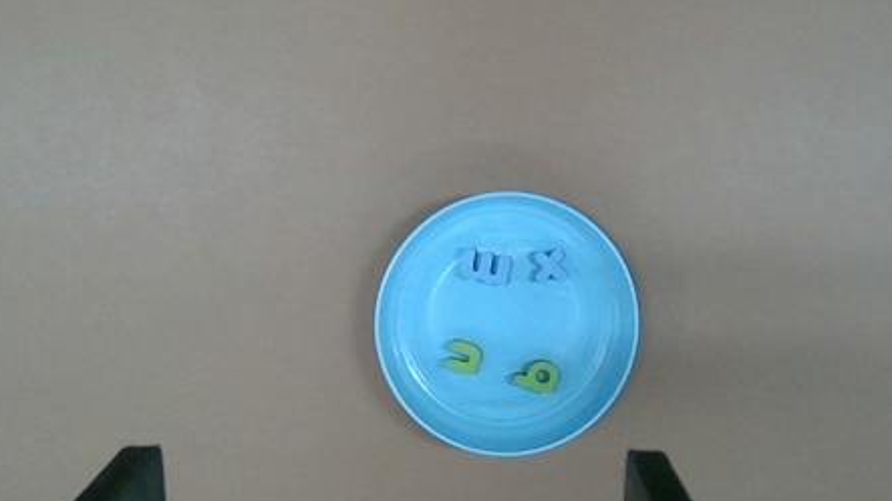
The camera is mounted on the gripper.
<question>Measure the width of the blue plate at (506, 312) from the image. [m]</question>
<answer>0.199 m</answer>
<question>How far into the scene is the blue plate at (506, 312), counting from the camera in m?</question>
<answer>0.607 m</answer>
